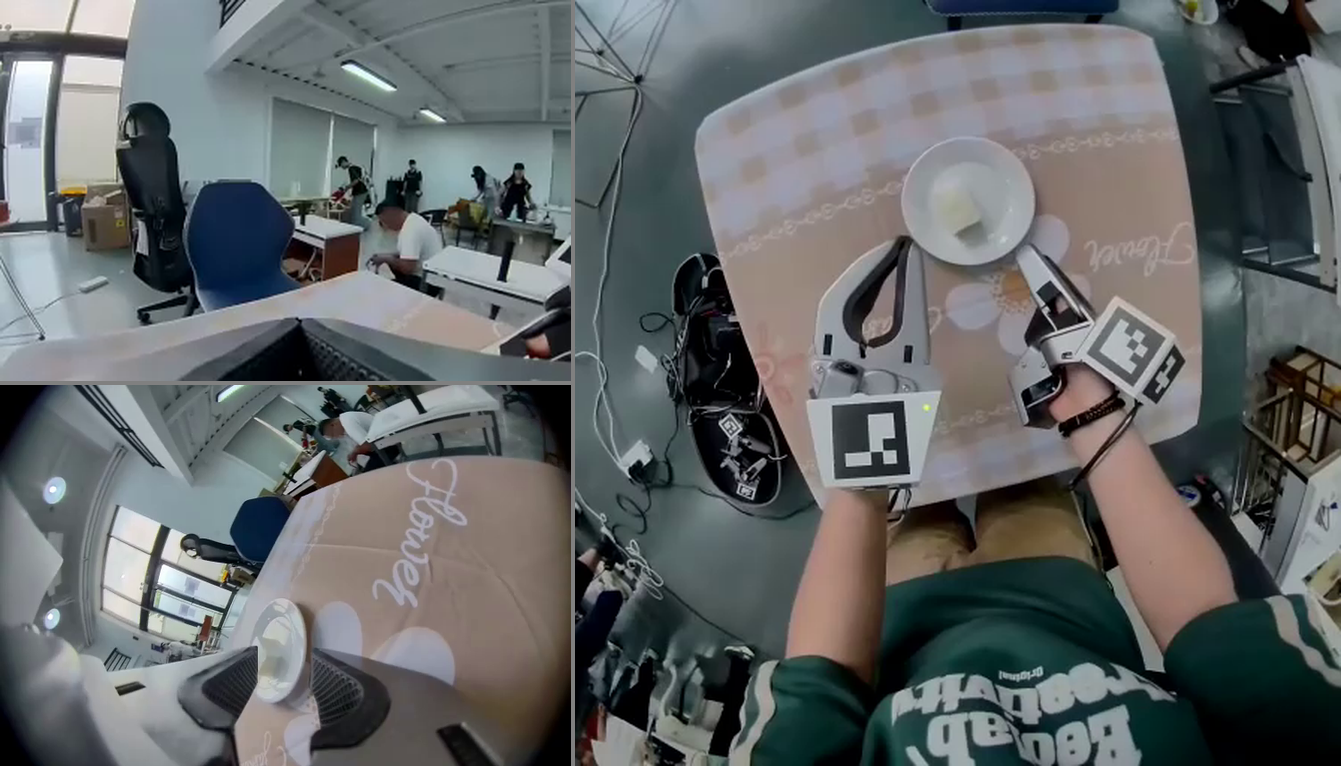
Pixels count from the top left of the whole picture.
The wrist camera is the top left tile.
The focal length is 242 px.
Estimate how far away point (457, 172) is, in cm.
486.7
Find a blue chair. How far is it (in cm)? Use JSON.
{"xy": [239, 242], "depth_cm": 93.3}
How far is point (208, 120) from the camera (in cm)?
344.8
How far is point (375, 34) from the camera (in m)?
2.522
